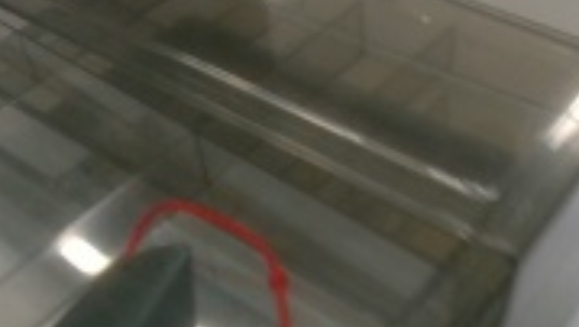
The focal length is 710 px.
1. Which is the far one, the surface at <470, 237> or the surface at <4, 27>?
the surface at <4, 27>
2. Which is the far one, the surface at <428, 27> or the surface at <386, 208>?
the surface at <428, 27>
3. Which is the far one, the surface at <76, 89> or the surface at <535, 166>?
the surface at <76, 89>
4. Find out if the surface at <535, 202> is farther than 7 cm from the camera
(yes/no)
yes
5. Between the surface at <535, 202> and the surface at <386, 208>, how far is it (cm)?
around 2.8 cm
